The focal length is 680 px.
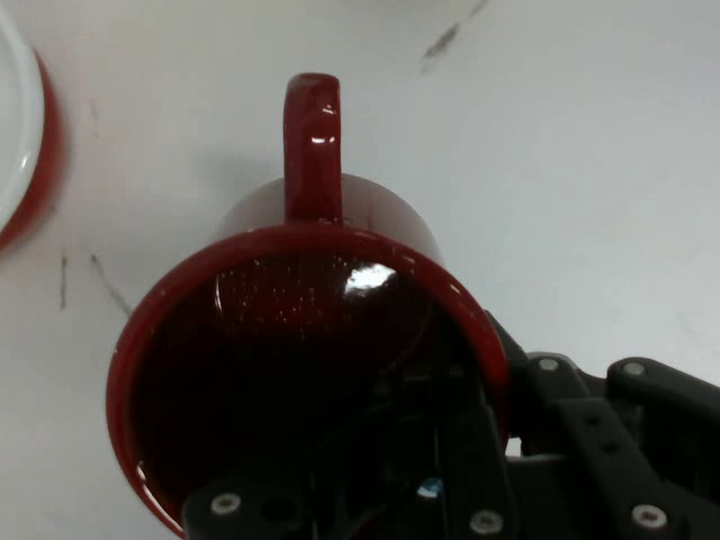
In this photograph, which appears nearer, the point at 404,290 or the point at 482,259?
the point at 404,290

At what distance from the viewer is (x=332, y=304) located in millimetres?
218

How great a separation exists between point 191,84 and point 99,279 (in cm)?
10.6

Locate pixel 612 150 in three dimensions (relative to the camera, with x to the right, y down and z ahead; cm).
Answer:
(12.0, -5.7, 32.6)

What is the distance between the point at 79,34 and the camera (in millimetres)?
344

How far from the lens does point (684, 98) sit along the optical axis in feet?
1.07

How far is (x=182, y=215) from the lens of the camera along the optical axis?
1.107ft

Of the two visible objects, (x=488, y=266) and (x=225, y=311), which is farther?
(x=488, y=266)

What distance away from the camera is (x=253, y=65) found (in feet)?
1.11

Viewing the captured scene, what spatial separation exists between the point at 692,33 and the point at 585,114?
65mm

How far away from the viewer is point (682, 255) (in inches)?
12.76

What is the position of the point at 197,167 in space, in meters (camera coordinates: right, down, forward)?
(-0.081, -0.051, 0.338)

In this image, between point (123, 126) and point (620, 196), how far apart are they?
9.61 inches

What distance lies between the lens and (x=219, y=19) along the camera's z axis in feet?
1.12

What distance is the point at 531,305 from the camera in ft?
1.07

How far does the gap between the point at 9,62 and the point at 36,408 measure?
0.16 meters

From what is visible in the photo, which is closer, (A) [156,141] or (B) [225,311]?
(B) [225,311]

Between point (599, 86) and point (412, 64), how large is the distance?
90 millimetres

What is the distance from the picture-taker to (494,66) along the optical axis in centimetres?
33.0

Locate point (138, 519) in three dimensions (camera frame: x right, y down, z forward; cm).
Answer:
(-10.6, 12.0, 32.8)

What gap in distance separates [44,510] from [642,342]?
0.968 ft
